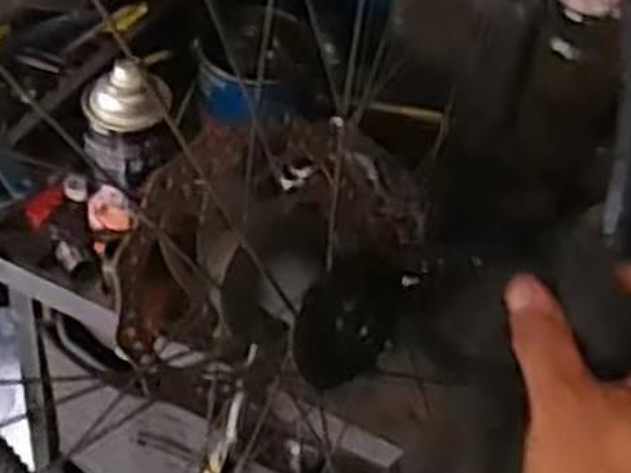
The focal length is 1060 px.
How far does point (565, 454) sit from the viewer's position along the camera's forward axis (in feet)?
1.39

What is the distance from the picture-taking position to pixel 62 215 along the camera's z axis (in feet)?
2.86

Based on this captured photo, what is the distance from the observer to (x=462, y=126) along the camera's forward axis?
3.178ft

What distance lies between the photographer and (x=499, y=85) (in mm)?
947
